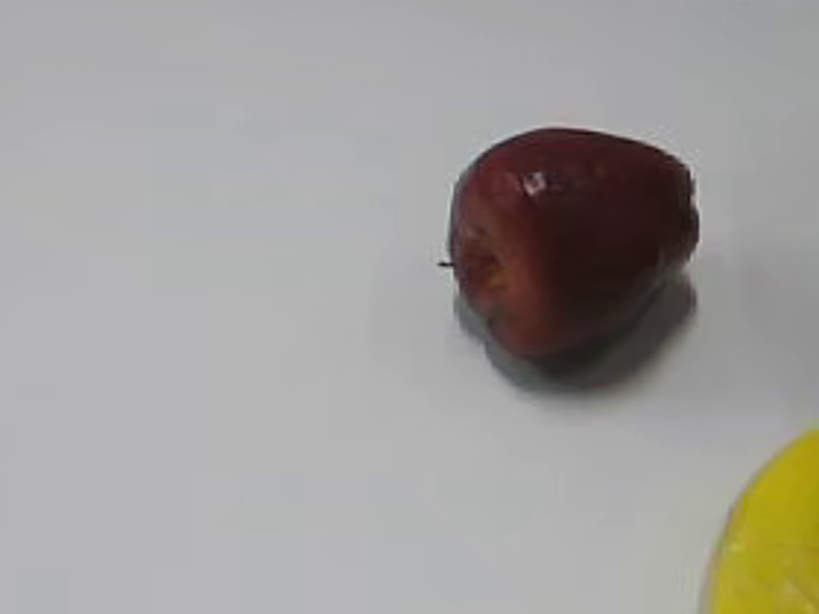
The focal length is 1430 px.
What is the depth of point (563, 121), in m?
0.58
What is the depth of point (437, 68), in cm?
61.0
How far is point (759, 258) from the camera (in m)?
0.52
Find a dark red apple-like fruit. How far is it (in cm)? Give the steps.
Pixel: (568, 217)
Opposite edges: (448, 244), (694, 244)
Apparent span = 694 − 448 = 246 px
Physical span ≈ 8.2 cm
Distance = focal length × physical span ÷ apparent span = 1430 × 8.2 ÷ 246 = 47.7 cm
